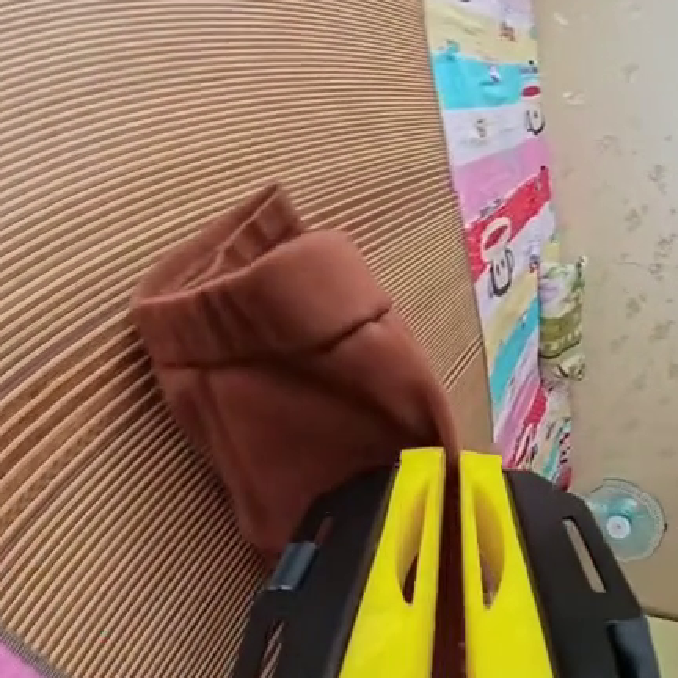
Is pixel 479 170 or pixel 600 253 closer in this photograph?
pixel 479 170

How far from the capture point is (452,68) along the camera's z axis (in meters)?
0.760

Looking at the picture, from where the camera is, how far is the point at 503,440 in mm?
1064

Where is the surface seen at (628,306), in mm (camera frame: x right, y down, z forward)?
(996, -164, 1354)

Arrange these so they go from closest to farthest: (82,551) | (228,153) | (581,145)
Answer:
(82,551)
(228,153)
(581,145)

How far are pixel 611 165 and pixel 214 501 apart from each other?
4.677 feet

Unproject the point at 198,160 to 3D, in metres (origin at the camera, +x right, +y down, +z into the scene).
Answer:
(-0.126, -0.157, 0.379)

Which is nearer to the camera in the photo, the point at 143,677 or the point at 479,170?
the point at 143,677

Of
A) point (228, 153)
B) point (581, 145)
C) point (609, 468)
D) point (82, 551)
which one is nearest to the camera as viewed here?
point (82, 551)

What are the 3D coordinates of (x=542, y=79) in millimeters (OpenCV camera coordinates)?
(554, -843, 1190)

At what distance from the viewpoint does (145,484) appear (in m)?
0.330

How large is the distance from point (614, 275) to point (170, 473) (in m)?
1.495

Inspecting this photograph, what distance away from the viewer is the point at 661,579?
1809 millimetres

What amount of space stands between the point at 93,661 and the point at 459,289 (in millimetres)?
753

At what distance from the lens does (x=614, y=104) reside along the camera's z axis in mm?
1106

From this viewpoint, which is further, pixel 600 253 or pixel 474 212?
pixel 600 253

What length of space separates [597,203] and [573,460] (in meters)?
1.177

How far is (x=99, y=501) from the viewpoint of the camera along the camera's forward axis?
30.0cm

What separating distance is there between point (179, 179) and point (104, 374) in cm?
16.6

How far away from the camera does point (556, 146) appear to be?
126.1cm

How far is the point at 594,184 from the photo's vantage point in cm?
124.8

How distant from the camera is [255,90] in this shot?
422 millimetres

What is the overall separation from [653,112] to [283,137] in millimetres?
1223
